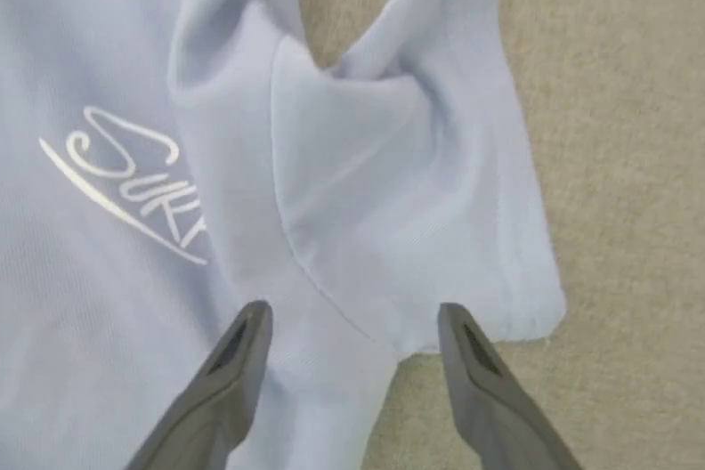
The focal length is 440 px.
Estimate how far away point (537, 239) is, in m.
0.147
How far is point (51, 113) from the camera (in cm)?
14.0
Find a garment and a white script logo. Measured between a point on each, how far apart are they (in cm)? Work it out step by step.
Garment: at (89, 166), depth ≈ 14.0 cm
White script logo: at (152, 193), depth ≈ 14.2 cm
Gap across the image ≈ 2.1 cm
Depth gap = 14.2 - 14.0 = 0.2 cm
Straight-line distance = √(gap across the image² + depth gap²) = √(2.1² + 0.2²) = 2.1 cm
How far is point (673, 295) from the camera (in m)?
0.161
